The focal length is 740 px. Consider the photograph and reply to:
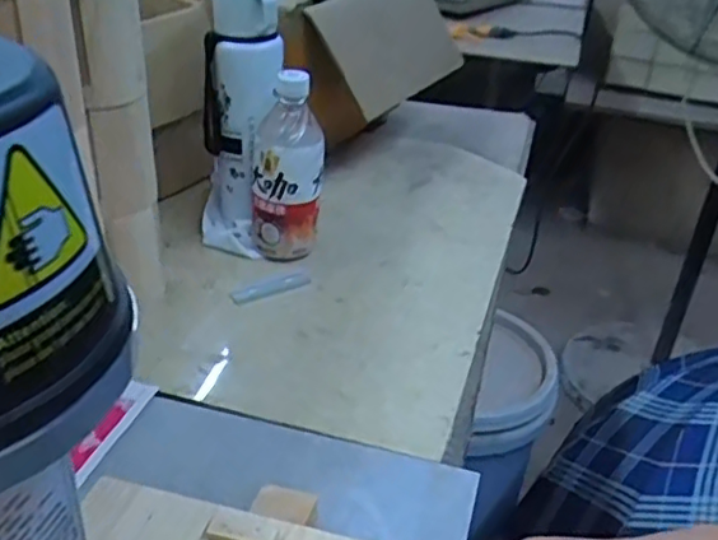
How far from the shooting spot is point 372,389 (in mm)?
599

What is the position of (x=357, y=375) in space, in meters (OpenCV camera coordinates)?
(-0.002, 0.087, 0.615)

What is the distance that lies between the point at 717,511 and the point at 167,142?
27.34 inches

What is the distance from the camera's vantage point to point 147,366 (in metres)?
0.619

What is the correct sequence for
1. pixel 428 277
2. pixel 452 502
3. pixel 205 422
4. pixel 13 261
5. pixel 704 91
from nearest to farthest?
pixel 13 261 < pixel 452 502 < pixel 205 422 < pixel 428 277 < pixel 704 91

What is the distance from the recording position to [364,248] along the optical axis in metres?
0.796

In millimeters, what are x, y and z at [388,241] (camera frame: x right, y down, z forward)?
(33, -31, 808)

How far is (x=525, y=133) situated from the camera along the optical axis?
3.356 ft

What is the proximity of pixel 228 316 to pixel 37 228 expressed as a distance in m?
0.549

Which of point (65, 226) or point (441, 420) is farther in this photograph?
point (441, 420)

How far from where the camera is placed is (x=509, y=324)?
1210 millimetres

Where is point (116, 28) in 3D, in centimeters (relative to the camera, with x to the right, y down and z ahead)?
(-18.5, -18.4, 56.6)

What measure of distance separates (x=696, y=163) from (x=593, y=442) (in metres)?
0.667

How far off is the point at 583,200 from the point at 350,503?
1.729 metres

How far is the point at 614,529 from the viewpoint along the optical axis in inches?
32.39

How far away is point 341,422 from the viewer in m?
0.572

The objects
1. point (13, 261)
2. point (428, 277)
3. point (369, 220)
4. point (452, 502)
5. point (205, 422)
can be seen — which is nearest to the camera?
point (13, 261)

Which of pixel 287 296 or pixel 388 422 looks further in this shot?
pixel 287 296

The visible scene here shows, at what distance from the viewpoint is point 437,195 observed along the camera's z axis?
921mm

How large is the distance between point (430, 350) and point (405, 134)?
526 millimetres

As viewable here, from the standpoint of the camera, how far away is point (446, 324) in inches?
26.90

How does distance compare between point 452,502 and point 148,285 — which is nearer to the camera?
point 452,502

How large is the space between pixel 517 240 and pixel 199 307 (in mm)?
1436
